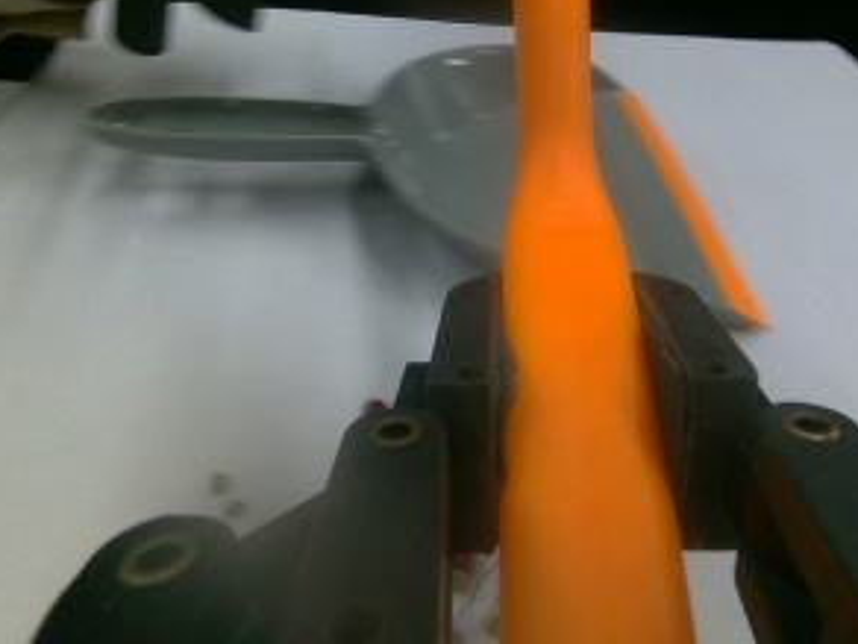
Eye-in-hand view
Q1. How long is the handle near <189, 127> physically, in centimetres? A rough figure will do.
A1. Looks like 10 cm.

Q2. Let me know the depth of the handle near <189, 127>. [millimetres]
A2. It's roughly 237 mm from the lens.

